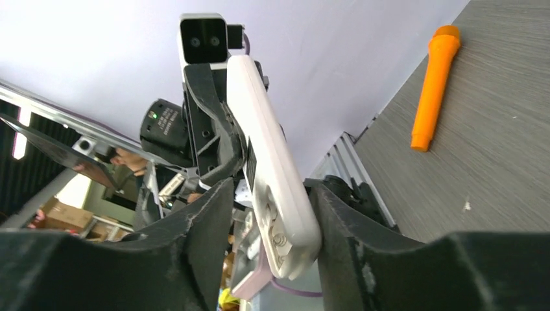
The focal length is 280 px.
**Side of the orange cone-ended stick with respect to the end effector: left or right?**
Relative to the end effector, the orange cone-ended stick falls on the right.

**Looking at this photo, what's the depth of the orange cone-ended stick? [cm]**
The image puts the orange cone-ended stick at a depth of 46.8cm.

